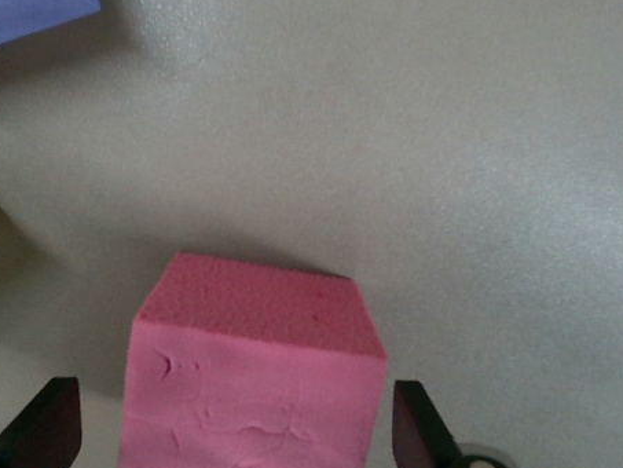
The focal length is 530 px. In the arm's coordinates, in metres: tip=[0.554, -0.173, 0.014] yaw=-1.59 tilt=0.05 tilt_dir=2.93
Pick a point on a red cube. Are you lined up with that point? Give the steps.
Red cube: at (246, 417)
Where the gripper would land: (236, 409)
Error right in the image ≈ 0.007 m
Error up in the image ≈ 0.020 m
Image right, in the arm's axes = (cos(yaw), sin(yaw)) = (cos(-1.59), sin(-1.59)) = (-0.019, -1.000)
Image up, in the arm's axes = (-sin(yaw), cos(yaw)) = (1.000, -0.019)
Move = error right × image right + error up × image up = 0.007 × (-0.019, -1.000) + 0.020 × (1.000, -0.019) = (0.020, -0.007) m
Target = tip + move = (0.554, -0.173) + (0.020, -0.007) = (0.574, -0.180) m
Distance to move = √(0.020² + (-0.007)²) = 0.021 m
Lined up (within 0.02 m)? 0.021 ≥ 0.02, so no
